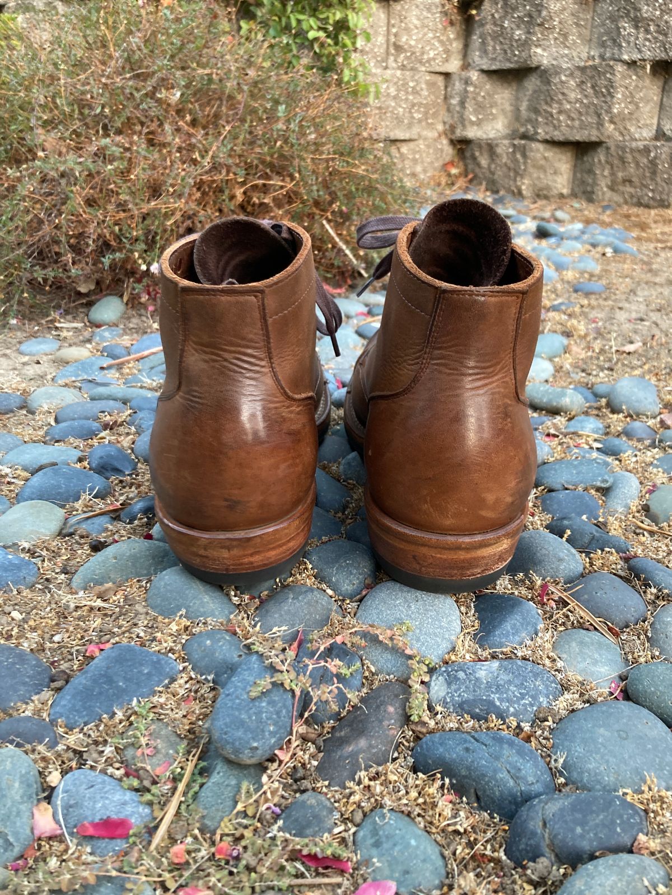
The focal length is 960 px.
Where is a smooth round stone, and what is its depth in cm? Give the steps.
Location: (486, 768)
Edges: (415, 748), (553, 790)
Apparent size = √((553 - 415)² + (790 - 748)²) = 144 px
Real size ≈ 6.9 cm
Depth = focal length × real size / apparent size = 960 × 6.9 / 144 = 46.0 cm
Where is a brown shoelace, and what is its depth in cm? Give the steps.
Location: (321, 292)
Edges: (269, 220), (339, 356)
Apparent size = √((339 - 269)² + (356 - 220)²) = 153 px
Real size ≈ 10.0 cm
Depth = focal length × real size / apparent size = 960 × 10.0 / 153 = 62.7 cm
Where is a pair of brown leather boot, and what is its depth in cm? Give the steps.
Location: (390, 406)
Edges: (153, 430), (527, 369)
Apparent size = √((527 - 153)² + (430 - 369)²) = 379 px
Real size ≈ 20.6 cm
Depth = focal length × real size / apparent size = 960 × 20.6 / 379 = 52.2 cm
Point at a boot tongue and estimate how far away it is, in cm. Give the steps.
Location: (462, 244)
Edges: (413, 239), (510, 247)
Apparent size = √((510 - 413)² + (247 - 239)²) = 97 px
Real size ≈ 5.6 cm
Depth = focal length × real size / apparent size = 960 × 5.6 / 97 = 55.4 cm
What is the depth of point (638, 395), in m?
0.844
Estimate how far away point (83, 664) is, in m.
0.510
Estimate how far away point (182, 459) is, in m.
0.515
